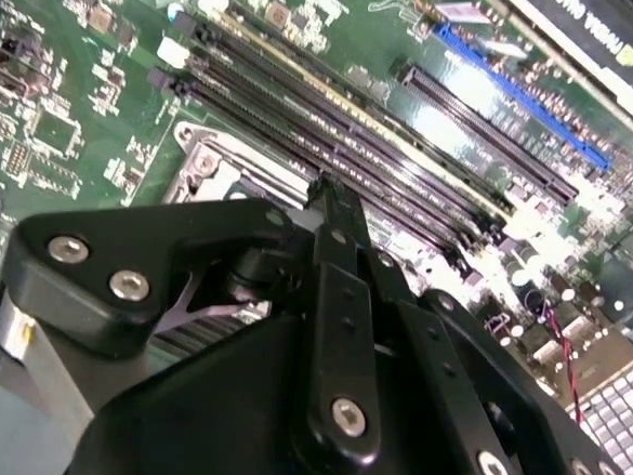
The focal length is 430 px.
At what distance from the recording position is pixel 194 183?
182mm

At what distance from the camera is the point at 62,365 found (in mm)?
67

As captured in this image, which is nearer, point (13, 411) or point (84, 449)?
point (84, 449)

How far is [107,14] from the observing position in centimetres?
15.0

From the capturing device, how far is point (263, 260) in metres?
0.11

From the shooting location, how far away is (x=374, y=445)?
63 mm

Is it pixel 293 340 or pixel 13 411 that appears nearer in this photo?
pixel 293 340

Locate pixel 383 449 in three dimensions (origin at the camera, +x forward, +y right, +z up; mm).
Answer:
(71, 11, -35)

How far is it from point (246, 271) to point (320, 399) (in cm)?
5.1

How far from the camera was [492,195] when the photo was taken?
183mm

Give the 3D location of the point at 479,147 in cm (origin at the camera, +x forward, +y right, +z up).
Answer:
(17.8, 6.8, 3.7)

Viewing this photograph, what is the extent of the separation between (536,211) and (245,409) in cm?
17.2

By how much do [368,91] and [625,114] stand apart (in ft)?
0.29

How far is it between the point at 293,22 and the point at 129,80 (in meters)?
0.07

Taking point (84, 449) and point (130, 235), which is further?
point (130, 235)

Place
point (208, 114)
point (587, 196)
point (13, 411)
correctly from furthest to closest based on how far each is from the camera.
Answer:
point (13, 411) → point (587, 196) → point (208, 114)

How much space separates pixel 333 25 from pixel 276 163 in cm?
5.7

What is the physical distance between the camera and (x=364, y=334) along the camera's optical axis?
0.278 ft

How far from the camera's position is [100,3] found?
149 millimetres

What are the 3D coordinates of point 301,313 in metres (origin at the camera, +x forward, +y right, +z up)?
(0.094, -0.003, -0.017)

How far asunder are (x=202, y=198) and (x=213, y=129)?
0.097 ft

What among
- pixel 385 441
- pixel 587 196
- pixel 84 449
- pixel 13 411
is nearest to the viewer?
pixel 84 449

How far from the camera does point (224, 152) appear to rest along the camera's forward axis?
174 mm
